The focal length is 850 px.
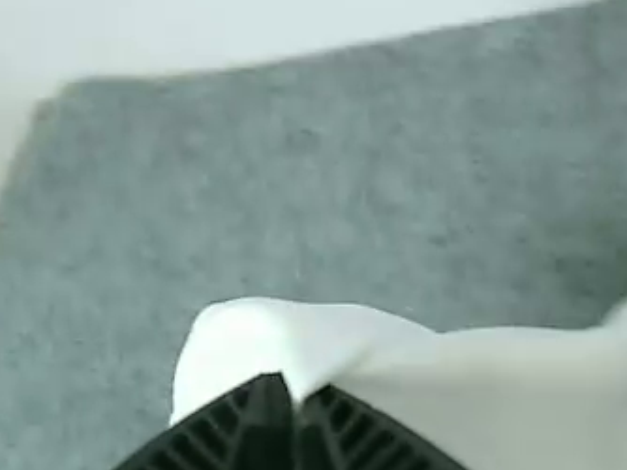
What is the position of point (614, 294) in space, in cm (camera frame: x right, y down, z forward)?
(12.5, 2.5, 34.8)

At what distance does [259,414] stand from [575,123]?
31.1 centimetres

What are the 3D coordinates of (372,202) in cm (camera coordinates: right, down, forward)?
(2.9, -1.6, 41.9)

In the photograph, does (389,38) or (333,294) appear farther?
(389,38)

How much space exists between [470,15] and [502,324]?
0.169m

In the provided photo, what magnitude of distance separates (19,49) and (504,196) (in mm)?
311

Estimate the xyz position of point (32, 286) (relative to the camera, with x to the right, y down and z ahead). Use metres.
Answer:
(-0.160, 0.030, 0.491)

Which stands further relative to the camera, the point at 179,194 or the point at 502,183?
the point at 179,194

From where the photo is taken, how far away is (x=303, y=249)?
423mm

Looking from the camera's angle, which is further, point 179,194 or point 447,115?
point 179,194

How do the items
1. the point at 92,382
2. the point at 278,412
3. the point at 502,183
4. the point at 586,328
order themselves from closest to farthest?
the point at 278,412 < the point at 586,328 < the point at 502,183 < the point at 92,382

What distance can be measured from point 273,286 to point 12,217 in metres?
0.196

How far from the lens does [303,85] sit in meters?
0.472

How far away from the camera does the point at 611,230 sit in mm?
361

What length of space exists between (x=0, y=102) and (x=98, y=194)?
5.07 inches

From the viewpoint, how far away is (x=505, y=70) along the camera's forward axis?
420 millimetres

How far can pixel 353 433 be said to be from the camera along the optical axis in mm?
114

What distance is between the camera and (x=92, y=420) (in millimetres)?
432

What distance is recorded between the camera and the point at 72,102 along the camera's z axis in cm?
54.7

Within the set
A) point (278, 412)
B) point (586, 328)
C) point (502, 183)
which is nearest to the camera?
point (278, 412)

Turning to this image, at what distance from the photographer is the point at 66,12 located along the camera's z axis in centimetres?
48.6

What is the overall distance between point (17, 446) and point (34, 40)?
0.235 metres

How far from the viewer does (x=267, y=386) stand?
0.127 meters
